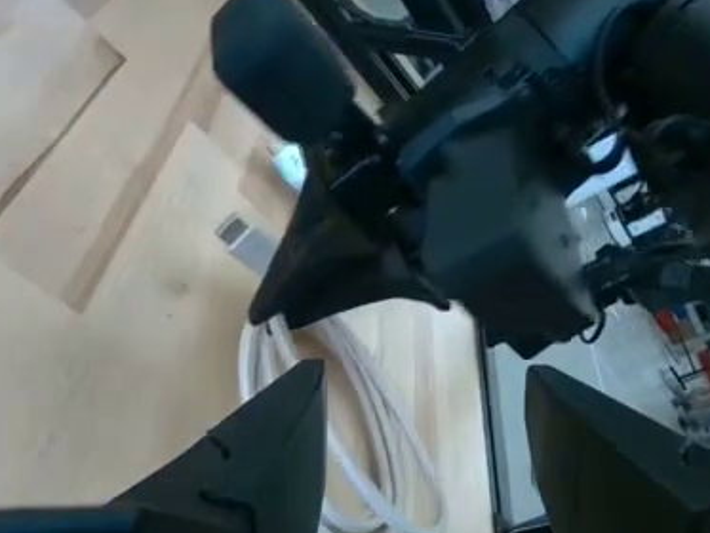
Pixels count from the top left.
Query: Tell me the distance from the viewpoint to the spot at x=547, y=8. Give it in cm. A rough figure will do. Format: JSON
Result: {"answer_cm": 20}
Query: Which is closer to where the photo was taken from, the spot at x=202, y=170 or the spot at x=554, y=21? Format: JSON
Result: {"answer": "spot at x=554, y=21"}
Query: Estimate the true distance between the spot at x=457, y=254 and the spot at x=12, y=35. Give it in cm. A rough figure will do. Format: JSON
Result: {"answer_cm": 23}
Query: So how far is the spot at x=202, y=170 from the spot at x=547, y=8? Give it in cm. A rough figure will do. Format: JSON
Result: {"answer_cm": 20}
Query: camera distance: the spot at x=320, y=490 less than the spot at x=670, y=27? Format: JSON
Result: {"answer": true}
